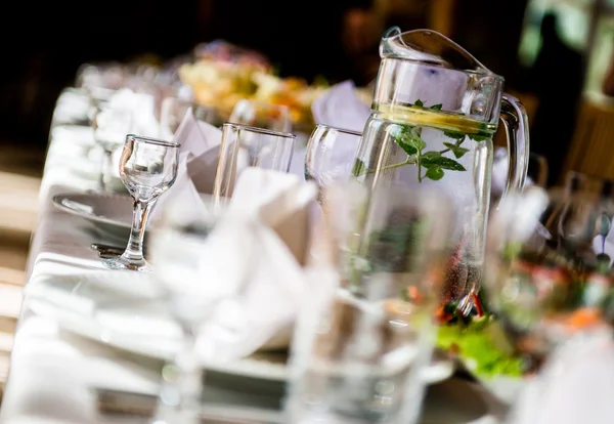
Q: What would you say the width of the clear glassware @ (441, 136) is? [cm] A rough figure will do. Number only.
A: 14
Q: The clear glassware @ (441, 136): how long? [cm] A rough figure will do. Number only.
A: 23
Q: Along the viewing direction, how far away is the clear glassware @ (441, 136)? [cm] A rough figure will do. Number only.
A: 119
Q: Does the green herb sprig have a width larger than 13 cm?
A: No
